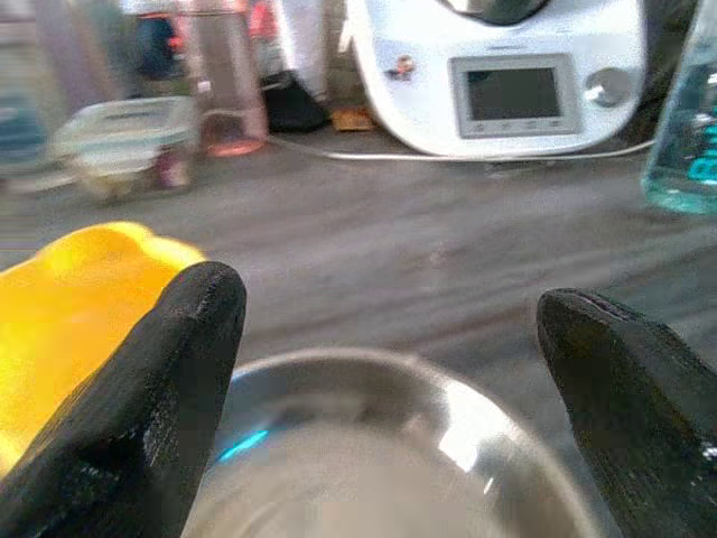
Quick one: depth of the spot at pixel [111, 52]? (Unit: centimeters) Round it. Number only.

54

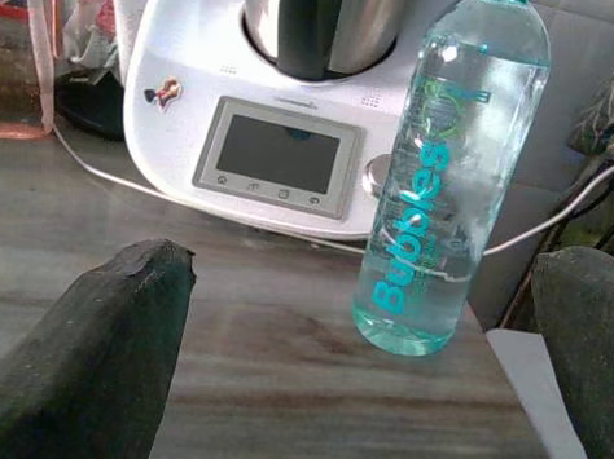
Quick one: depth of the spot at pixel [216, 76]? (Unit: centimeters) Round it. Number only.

44

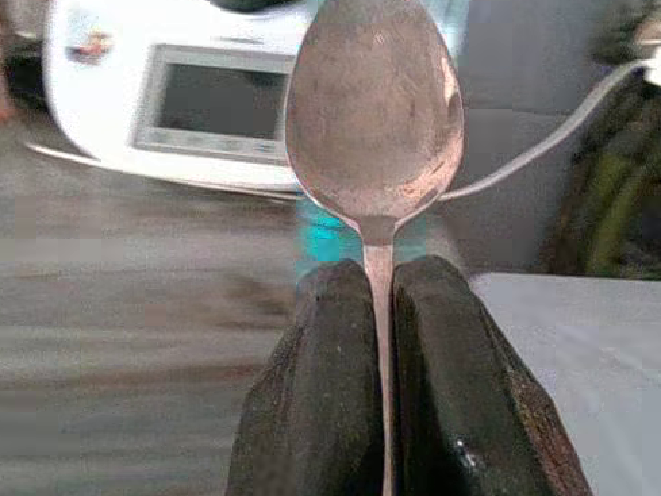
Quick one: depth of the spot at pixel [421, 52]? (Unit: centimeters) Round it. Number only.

13

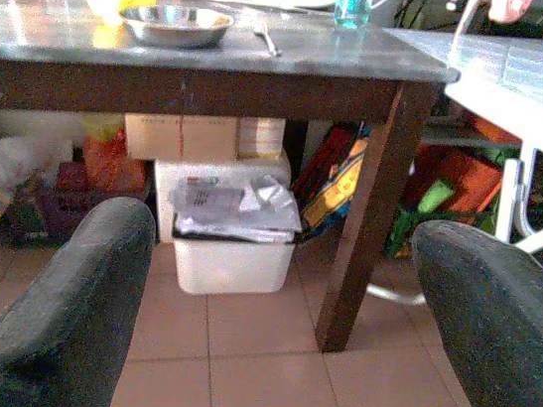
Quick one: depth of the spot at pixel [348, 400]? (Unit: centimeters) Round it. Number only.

90

